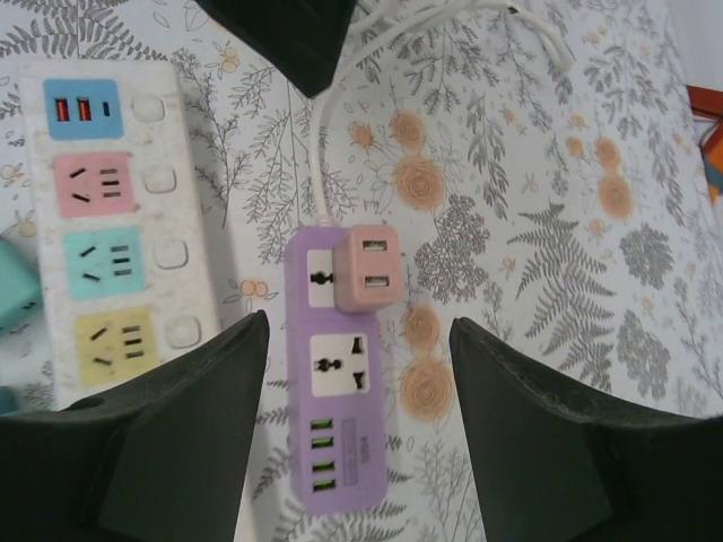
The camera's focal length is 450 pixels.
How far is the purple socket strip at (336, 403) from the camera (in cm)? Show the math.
Physical span: about 15.7 cm
Edges: (328, 228), (341, 511)
Span in pixels = sqrt((341 - 328)^2 + (511 - 228)^2) = 283 px
Depth = focal length * physical span / span in pixels = 450 * 15.7 / 283 = 25.0 cm
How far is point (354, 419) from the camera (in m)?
0.248
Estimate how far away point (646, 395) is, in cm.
36.2
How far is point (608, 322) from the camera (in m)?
0.364
